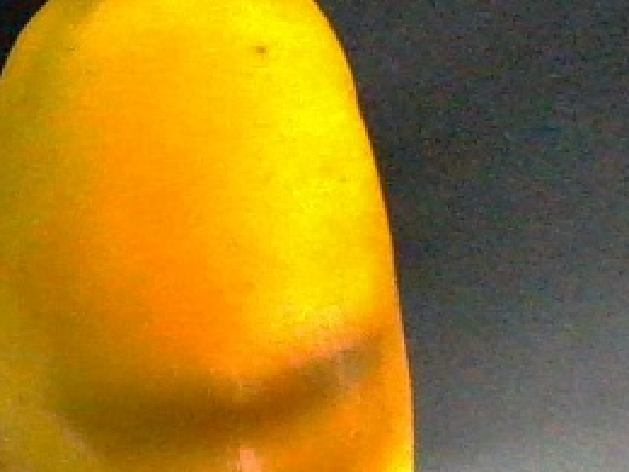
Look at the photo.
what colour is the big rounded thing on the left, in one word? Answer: yellow
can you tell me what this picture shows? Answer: it's a grainy close-up of a smooth, rounded yellow-orange object, maybe a mango, with a dark band across its lower part, against a plain grey background.
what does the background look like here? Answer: plain dark grey, lighter toward the bottom
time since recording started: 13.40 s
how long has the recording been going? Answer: 13.40 s
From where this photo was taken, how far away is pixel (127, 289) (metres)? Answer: 0.110
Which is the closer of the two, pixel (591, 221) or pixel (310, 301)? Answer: pixel (310, 301)
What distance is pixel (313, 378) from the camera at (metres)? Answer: 0.113
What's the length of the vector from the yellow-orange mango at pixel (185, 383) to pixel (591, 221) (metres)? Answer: 0.095
